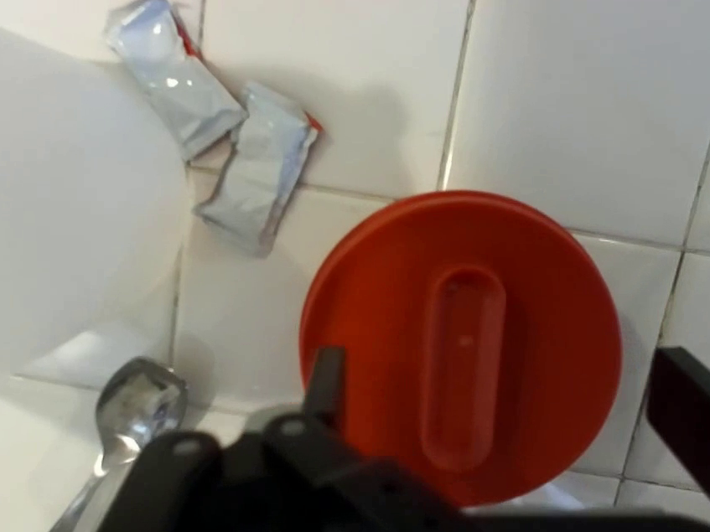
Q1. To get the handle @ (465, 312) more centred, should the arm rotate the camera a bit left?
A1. No

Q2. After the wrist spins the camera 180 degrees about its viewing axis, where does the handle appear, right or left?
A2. Left

